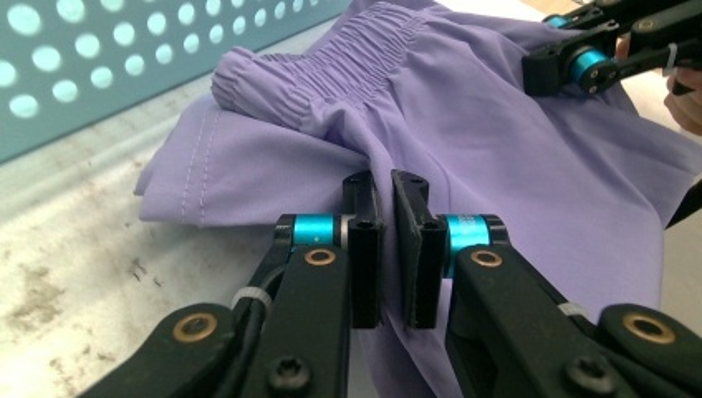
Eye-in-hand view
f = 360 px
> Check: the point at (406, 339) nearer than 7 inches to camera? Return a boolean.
true
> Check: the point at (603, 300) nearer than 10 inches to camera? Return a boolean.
true
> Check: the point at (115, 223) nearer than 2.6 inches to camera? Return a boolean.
false
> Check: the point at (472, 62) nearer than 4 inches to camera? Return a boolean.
false
